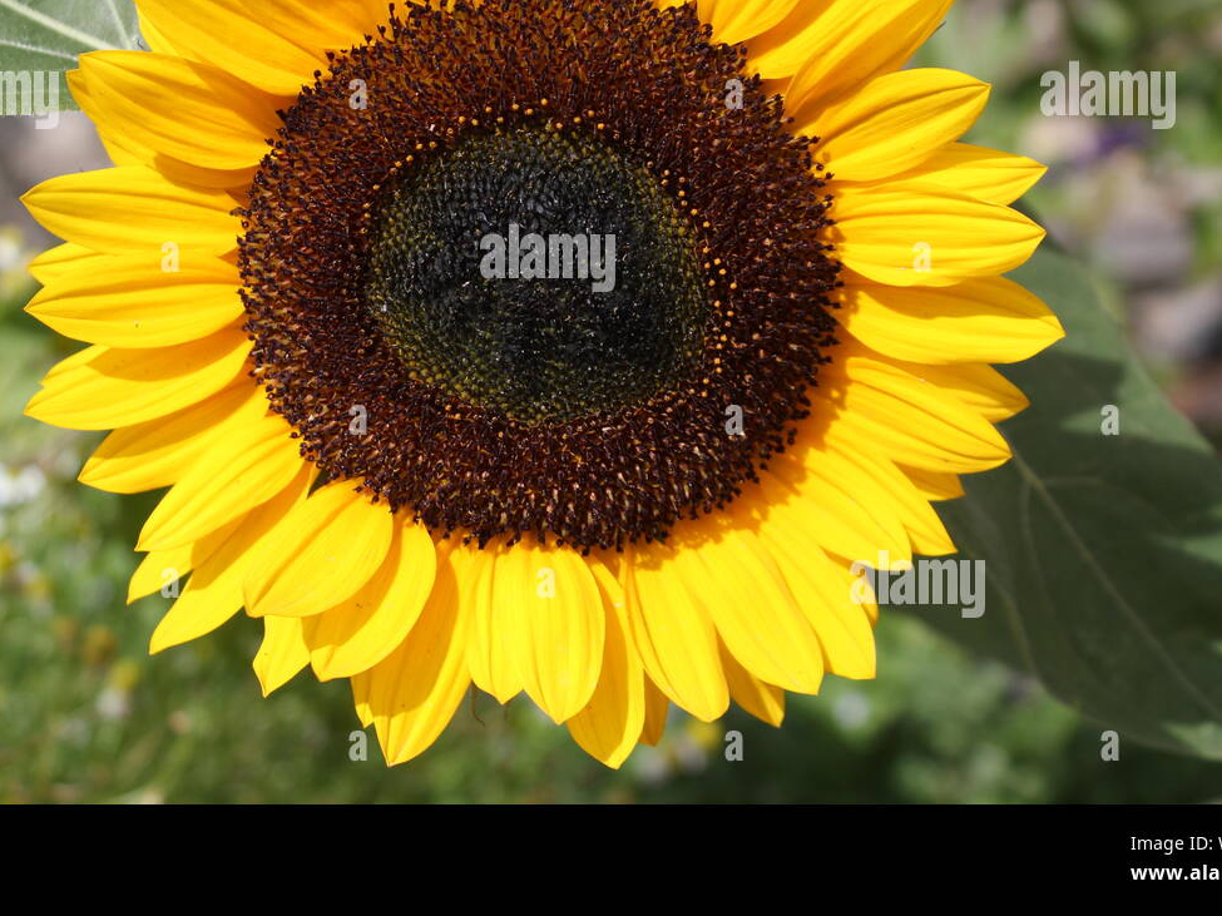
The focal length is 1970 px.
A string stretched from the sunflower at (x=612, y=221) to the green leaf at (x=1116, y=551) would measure 10.0 cm.
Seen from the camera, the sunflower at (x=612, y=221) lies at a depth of 29.1 cm.
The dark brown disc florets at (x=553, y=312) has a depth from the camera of 29.4 cm.
